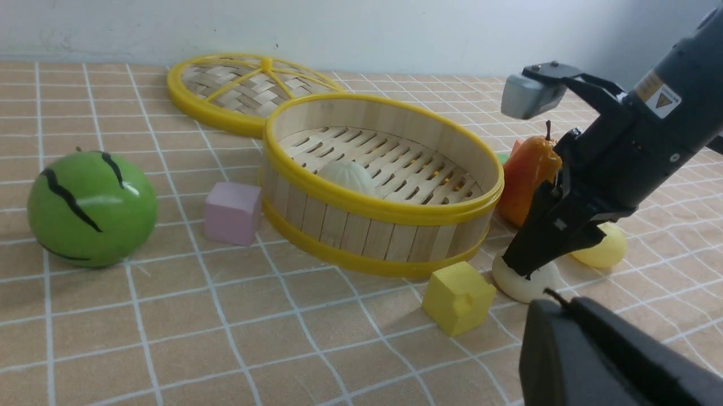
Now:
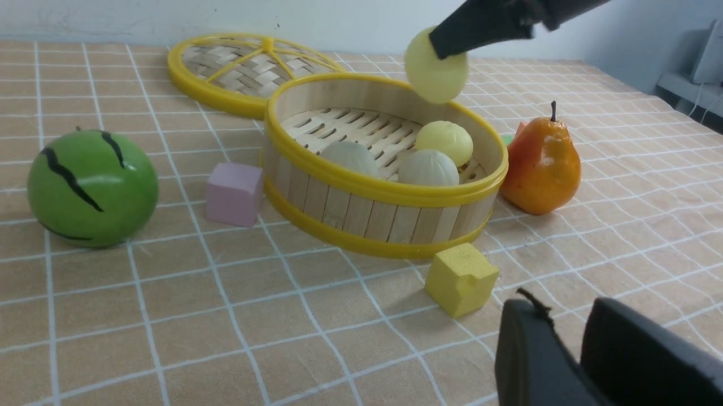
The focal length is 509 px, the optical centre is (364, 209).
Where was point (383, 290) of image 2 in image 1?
[380, 309]
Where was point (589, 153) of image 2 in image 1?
hidden
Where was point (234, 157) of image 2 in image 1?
[232, 175]
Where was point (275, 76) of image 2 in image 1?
[274, 96]
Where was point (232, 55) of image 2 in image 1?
[232, 75]
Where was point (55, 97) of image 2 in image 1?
[55, 116]
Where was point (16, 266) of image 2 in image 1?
[15, 286]
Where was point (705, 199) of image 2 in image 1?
[700, 215]
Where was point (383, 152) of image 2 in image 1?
[380, 170]
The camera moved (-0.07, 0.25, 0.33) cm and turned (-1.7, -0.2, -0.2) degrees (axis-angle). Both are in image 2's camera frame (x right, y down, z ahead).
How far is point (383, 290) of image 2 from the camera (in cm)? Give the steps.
Same point in image 1: (380, 309)
Lens distortion: small
Corrected for the turn = (380, 309) rotated by (1.7, 0.2, 0.2) degrees = (381, 293)
Disparity in y = 293 − 290 = 3 px, too small to triangulate
Estimated depth ≈ 36.6 cm
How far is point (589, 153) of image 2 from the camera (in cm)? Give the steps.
Same point in image 1: hidden, so can't triangulate
Estimated depth ≈ 65.3 cm
